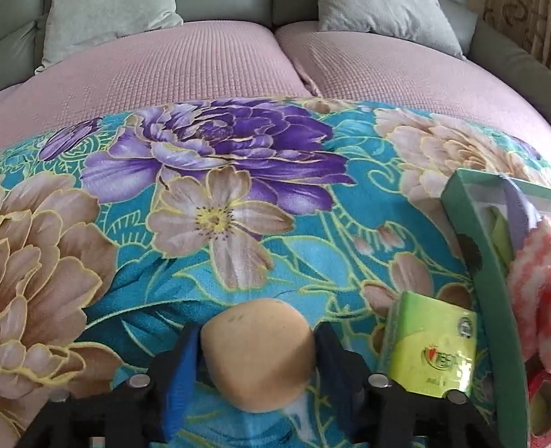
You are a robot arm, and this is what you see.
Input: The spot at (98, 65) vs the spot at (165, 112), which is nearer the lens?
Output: spot at (165, 112)
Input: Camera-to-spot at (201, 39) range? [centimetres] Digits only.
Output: 40.5
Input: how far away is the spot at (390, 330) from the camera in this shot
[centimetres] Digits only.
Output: 11.2
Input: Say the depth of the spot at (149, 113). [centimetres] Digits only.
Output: 23.8
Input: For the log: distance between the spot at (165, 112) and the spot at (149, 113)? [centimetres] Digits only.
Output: 1.8
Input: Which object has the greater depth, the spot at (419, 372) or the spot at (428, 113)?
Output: spot at (428, 113)
